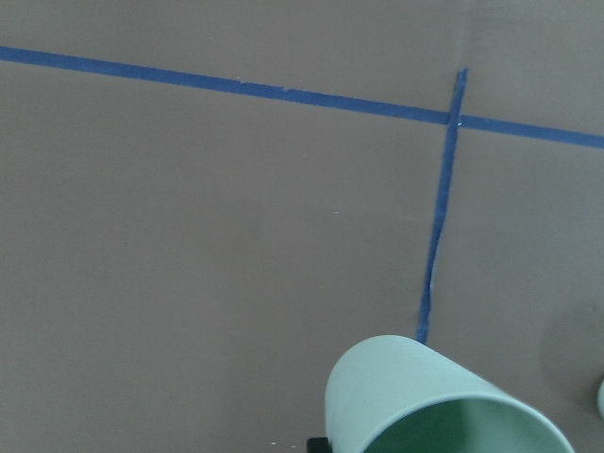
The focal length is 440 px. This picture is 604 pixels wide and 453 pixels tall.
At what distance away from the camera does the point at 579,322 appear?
1.173 ft

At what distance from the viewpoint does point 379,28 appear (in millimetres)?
334

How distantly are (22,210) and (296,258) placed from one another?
0.205m

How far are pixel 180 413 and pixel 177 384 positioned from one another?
0.023 metres

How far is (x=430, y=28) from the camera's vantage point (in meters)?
0.337

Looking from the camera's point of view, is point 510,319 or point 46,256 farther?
point 510,319

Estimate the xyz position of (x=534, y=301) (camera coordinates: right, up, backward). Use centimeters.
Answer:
(18.8, -5.9, -35.4)

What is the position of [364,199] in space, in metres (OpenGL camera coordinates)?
(0.049, 0.022, -0.339)

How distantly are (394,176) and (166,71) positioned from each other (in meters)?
0.189

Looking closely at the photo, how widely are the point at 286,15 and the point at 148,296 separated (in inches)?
9.27

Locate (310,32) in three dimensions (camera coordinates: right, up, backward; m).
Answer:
(0.006, 0.148, -0.330)

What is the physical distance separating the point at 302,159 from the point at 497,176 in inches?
6.13

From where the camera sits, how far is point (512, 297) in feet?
1.156

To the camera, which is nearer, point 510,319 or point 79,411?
point 79,411

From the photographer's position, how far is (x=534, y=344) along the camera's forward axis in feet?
1.166

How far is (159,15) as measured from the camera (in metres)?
0.321

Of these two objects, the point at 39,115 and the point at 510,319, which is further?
the point at 510,319

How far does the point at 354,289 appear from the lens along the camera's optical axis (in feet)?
1.121

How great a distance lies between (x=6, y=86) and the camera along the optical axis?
1.036 ft

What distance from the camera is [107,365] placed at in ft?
1.085

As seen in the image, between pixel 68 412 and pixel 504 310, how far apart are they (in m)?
0.348
